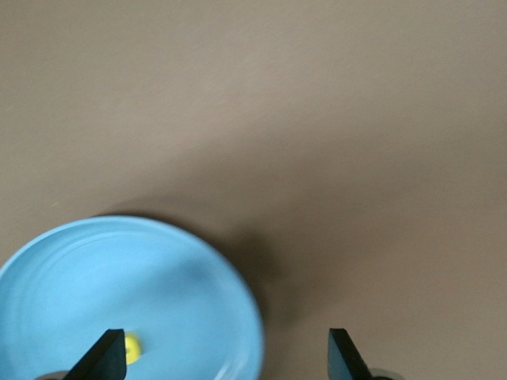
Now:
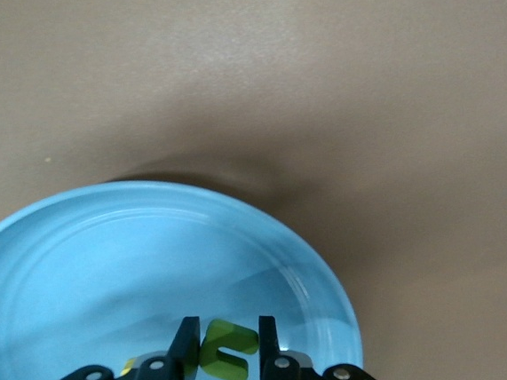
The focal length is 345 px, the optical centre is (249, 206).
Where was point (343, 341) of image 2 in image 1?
[247, 318]
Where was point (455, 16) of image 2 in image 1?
[300, 109]
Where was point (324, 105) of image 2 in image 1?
[225, 165]
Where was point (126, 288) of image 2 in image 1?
[105, 286]
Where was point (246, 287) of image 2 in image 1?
[183, 283]
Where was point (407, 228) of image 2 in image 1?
[290, 241]
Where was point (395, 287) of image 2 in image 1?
[288, 282]
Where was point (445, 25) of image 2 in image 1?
[295, 114]
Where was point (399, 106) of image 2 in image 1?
[273, 163]
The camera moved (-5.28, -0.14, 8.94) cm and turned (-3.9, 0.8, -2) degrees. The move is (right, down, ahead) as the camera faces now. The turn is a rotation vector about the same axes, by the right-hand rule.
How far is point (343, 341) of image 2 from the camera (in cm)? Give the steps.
In image 1: (247, 318)
Lens distortion: small
With the camera's turn undone = (247, 318) rotated by (3.9, -0.8, 2) degrees = (239, 292)
Disparity in x = 239 - 343 = -104 px
Pixels from centre = 239 - 249 = -10 px
Depth = (focal length * move right - pixels from centre * move ahead) / disparity = (345 * (-5.28) - (-10) * 8.94) / (-104) = (-1821.6 - (-89.4)) / (-104) = -1732.2 / (-104) = 16.7 cm
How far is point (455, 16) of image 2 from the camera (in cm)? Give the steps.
In image 1: (300, 109)
Lens distortion: small
With the camera's turn undone = (300, 109) rotated by (3.9, -0.8, 2) degrees = (300, 85)
Disparity in x = 300 - 455 = -155 px
Pixels from centre = 300 - 249 = 51 px
Depth = (focal length * move right - pixels from centre * move ahead) / disparity = (345 * (-5.28) - 51 * 8.94) / (-155) = (-1821.6 - 455.94) / (-155) = -2277.54 / (-155) = 14.7 cm
